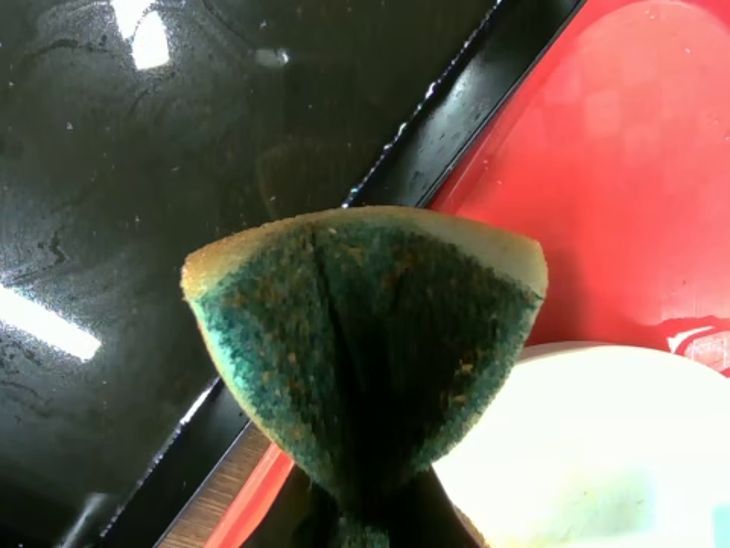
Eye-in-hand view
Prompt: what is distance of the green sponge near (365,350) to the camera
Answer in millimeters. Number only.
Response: 76

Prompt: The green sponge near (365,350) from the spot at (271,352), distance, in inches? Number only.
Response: 0.6

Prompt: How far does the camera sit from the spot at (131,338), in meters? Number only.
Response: 0.157

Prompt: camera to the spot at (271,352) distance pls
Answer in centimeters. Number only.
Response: 6.8

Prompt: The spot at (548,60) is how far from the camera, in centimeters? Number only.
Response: 14.3

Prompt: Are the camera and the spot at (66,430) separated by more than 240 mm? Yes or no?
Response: No.

